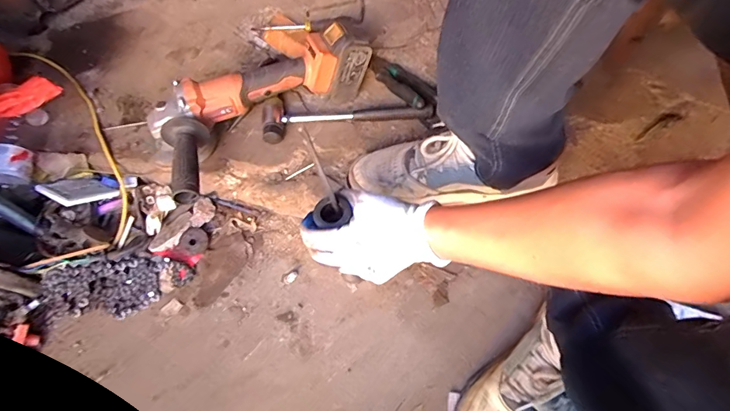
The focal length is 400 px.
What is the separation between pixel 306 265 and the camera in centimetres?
61.3

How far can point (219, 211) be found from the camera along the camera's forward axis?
0.664m

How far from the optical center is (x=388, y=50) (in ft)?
2.462

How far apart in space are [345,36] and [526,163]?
0.336 meters

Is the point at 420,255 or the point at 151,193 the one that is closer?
the point at 420,255

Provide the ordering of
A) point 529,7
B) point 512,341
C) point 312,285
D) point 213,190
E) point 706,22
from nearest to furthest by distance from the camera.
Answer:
point 529,7, point 706,22, point 512,341, point 312,285, point 213,190

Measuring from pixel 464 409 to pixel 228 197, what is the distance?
1.554ft

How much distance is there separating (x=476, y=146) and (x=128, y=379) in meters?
0.557

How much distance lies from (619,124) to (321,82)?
472mm

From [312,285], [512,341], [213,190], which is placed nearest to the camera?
[512,341]

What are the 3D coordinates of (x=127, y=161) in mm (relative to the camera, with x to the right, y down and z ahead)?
(-391, -73, 654)

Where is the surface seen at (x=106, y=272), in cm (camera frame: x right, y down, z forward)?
(-40.3, 10.5, 61.8)

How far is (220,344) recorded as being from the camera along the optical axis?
22.35 inches

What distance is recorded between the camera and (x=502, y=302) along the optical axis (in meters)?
0.563

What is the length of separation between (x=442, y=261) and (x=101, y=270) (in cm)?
53.5

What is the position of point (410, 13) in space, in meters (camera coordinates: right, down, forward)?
(0.090, -0.381, 0.787)

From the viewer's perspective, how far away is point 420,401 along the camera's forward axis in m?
0.514

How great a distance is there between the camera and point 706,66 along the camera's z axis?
2.018 feet

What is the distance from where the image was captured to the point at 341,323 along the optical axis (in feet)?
1.863

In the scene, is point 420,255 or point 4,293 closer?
point 420,255

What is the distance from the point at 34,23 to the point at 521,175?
0.993m

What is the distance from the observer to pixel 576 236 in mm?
266
